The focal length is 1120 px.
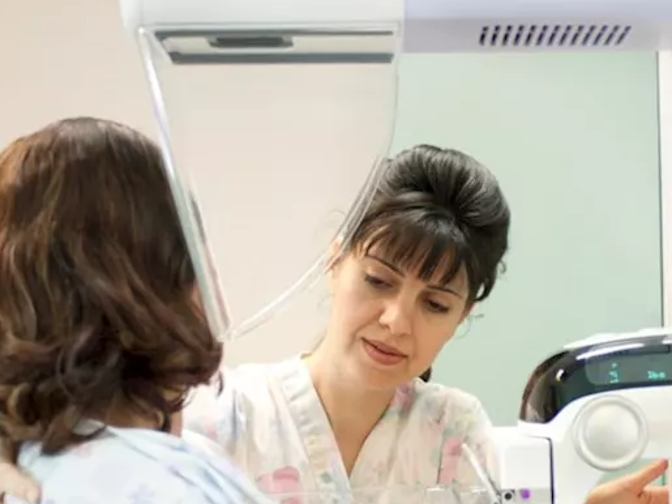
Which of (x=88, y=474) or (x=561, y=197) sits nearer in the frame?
(x=88, y=474)

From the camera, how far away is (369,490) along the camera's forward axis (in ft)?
3.07

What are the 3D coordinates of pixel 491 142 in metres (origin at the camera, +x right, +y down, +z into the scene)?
(0.14, -0.10, 1.03)

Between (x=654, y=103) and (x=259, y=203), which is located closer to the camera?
(x=259, y=203)

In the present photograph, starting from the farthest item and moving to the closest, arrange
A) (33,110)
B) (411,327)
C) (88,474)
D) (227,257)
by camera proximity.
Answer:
(33,110), (411,327), (227,257), (88,474)

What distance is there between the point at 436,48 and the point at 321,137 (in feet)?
0.36

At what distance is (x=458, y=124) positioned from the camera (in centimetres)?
103

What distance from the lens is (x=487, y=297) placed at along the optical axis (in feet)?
3.42

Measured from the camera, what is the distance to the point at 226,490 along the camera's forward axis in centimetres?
73

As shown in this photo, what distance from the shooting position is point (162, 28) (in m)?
0.80

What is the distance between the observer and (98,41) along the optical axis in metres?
1.93

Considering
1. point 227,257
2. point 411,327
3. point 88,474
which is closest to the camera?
point 88,474

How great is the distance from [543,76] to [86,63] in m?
1.12

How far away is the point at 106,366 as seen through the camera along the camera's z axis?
2.53 feet

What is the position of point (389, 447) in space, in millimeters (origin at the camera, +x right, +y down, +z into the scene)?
(49, 180, 1024)

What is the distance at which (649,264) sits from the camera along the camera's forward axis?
1043 mm

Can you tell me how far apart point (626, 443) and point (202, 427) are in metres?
0.44

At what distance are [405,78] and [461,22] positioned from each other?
13 cm

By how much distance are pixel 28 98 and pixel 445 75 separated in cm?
114

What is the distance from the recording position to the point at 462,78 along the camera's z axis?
98cm

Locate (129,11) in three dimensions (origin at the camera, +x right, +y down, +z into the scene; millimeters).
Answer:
(-137, -161, 795)

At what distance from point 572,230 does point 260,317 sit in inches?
14.6

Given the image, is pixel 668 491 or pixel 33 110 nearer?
pixel 668 491
